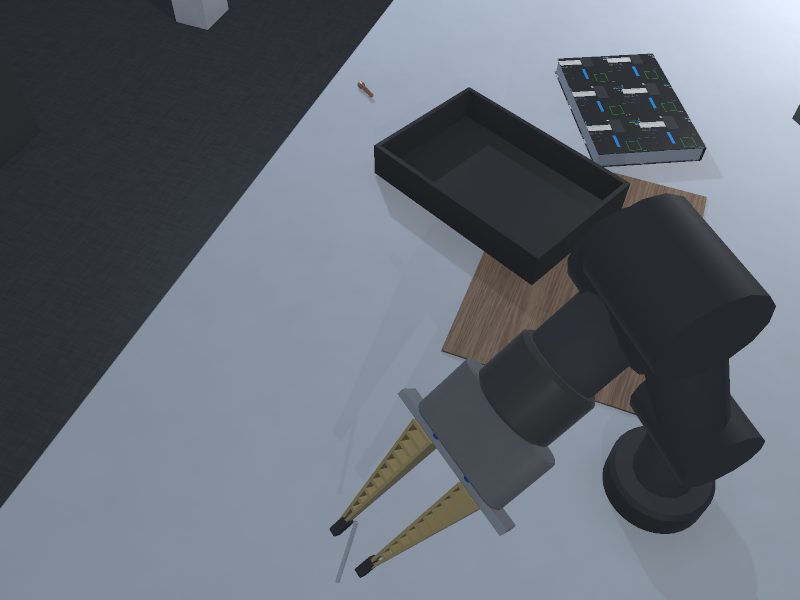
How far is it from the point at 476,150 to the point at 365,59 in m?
0.250

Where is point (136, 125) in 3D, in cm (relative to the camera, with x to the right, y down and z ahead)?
(-72.9, -48.3, 208.9)

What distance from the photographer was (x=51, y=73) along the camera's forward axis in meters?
2.230

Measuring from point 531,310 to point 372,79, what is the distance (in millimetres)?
446

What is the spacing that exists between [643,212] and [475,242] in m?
0.460

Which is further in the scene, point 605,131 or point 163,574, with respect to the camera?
point 605,131

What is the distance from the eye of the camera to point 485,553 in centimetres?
64.1

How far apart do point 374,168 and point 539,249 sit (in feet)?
0.748

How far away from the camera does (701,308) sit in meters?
0.364

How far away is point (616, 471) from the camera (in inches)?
25.71

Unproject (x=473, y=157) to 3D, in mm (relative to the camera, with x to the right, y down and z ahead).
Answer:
(93, -179, 950)

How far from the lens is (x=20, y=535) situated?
25.30 inches

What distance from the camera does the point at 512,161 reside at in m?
0.947

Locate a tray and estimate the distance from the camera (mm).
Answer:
(499, 182), 922 mm

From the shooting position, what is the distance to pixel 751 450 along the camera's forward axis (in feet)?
1.871

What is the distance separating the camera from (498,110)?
0.951 m

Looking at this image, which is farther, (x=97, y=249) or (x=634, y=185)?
(x=97, y=249)

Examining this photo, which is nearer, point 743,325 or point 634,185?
point 743,325
